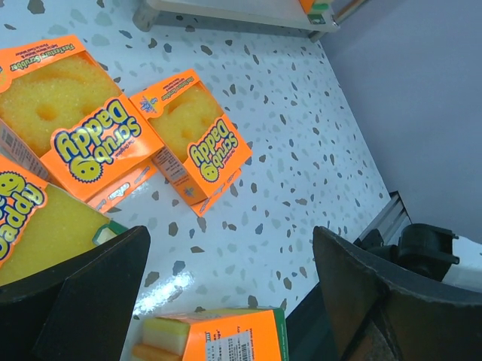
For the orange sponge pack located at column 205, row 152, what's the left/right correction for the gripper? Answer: left 3.7 cm
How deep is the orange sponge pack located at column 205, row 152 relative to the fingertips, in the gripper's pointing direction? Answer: 17.0 cm
